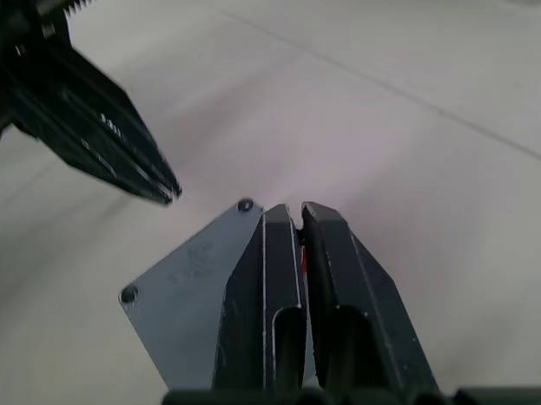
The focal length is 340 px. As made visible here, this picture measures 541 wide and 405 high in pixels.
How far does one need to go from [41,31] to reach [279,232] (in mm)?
120

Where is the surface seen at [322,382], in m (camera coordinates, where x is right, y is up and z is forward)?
(0.011, -0.037, 0.070)

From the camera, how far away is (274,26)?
1.188ft

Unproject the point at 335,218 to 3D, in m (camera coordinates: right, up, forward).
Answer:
(0.015, -0.004, 0.080)

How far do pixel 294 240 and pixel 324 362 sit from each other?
0.025 metres

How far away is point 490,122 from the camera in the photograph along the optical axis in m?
0.234

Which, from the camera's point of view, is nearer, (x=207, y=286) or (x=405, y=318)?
(x=405, y=318)

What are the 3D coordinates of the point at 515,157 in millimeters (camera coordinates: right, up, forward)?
(156, 29, 213)

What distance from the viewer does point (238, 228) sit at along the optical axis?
144 mm

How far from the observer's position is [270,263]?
67mm

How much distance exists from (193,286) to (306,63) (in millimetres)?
253

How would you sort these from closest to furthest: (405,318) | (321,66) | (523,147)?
(405,318) < (523,147) < (321,66)

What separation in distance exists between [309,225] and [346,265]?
0.055 feet

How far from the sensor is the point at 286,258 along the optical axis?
2.68 inches

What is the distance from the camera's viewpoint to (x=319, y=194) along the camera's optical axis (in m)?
0.224

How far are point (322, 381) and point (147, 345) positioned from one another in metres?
0.076

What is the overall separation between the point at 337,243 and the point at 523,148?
0.211 m

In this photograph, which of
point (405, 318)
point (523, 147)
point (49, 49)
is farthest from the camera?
point (523, 147)

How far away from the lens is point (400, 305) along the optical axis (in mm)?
63

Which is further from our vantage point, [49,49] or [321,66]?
[321,66]

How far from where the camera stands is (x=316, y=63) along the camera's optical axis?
12.23 inches

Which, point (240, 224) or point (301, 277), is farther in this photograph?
point (240, 224)

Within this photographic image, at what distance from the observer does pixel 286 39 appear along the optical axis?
0.344 m
